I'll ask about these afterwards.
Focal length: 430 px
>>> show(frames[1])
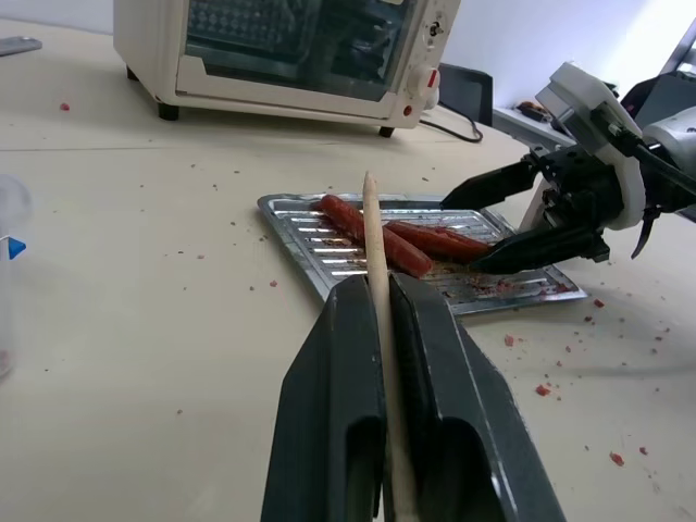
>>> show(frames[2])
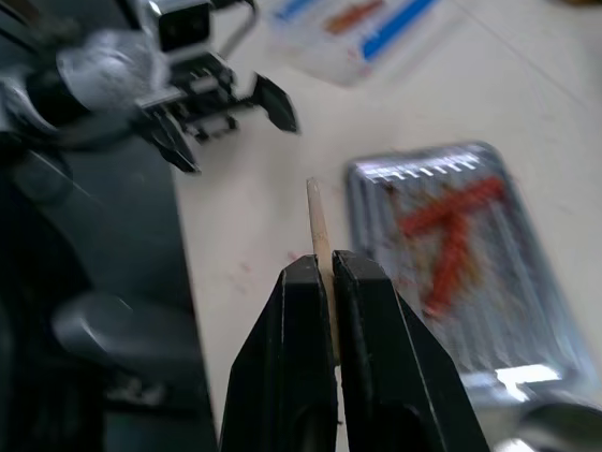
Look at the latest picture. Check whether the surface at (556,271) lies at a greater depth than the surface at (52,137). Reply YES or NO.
NO
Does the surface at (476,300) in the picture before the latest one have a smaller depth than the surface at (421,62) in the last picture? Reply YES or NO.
YES
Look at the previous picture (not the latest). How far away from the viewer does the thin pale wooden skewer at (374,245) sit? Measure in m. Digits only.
0.116
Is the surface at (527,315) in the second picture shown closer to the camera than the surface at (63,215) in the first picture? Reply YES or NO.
NO
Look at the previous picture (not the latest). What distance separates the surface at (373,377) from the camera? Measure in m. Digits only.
0.062
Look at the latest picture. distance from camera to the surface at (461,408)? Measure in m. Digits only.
0.058
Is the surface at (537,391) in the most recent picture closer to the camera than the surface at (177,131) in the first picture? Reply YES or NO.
YES
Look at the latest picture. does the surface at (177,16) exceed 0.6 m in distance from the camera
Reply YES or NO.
NO
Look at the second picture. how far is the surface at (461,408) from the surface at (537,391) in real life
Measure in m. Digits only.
0.245
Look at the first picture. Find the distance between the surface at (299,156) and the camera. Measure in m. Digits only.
0.405
